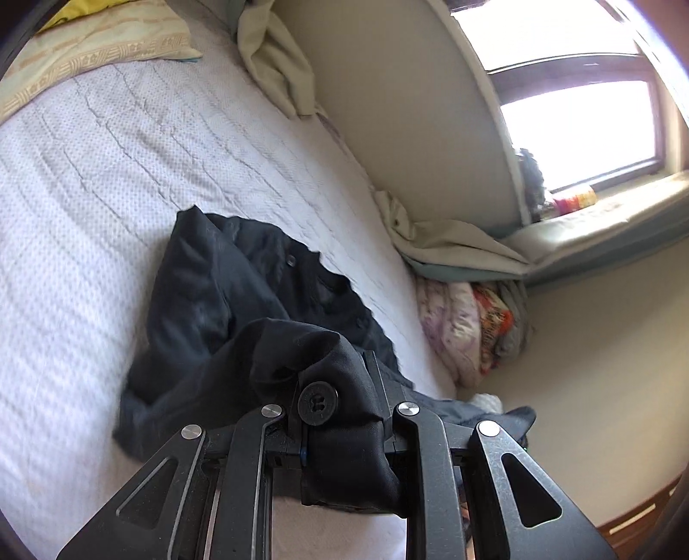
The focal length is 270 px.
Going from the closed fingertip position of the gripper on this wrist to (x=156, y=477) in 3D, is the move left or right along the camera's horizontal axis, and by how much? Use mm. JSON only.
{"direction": "left", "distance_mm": 47}

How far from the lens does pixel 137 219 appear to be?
0.22 meters

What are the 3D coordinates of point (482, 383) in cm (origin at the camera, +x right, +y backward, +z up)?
(70.1, -110.6, -43.6)

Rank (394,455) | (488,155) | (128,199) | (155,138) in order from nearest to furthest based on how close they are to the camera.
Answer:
(394,455) → (128,199) → (155,138) → (488,155)

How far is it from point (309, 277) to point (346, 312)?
0.368ft

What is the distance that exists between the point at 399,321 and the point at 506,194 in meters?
0.66

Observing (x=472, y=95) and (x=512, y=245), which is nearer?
(x=472, y=95)

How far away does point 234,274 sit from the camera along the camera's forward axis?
0.26 m

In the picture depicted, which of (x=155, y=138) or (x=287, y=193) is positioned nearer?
(x=155, y=138)

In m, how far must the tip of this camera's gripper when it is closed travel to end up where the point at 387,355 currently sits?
0.41

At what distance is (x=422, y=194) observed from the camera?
0.90 m

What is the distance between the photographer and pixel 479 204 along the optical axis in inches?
34.84

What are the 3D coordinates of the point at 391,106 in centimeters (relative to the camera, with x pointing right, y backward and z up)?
(16.3, -65.8, 57.0)

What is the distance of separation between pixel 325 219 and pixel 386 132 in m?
0.44

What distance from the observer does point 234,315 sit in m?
0.25

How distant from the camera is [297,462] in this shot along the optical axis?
68mm

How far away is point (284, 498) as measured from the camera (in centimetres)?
24.8

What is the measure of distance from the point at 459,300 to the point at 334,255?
516 millimetres

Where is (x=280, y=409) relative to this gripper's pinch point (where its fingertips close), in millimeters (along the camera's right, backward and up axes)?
(-19, 49, -4)

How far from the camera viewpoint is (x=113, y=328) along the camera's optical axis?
178 mm

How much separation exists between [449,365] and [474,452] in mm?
1071

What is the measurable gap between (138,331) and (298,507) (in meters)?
0.28

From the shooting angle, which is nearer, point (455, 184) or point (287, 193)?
point (287, 193)

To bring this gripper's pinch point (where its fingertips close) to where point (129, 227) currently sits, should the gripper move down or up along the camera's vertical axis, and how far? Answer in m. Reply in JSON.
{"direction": "up", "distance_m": 0.105}

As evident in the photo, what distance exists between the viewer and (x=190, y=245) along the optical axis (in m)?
0.22

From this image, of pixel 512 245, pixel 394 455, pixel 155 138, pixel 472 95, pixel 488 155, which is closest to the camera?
pixel 394 455

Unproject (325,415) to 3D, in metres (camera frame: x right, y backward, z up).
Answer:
(-0.004, -0.077, -0.038)
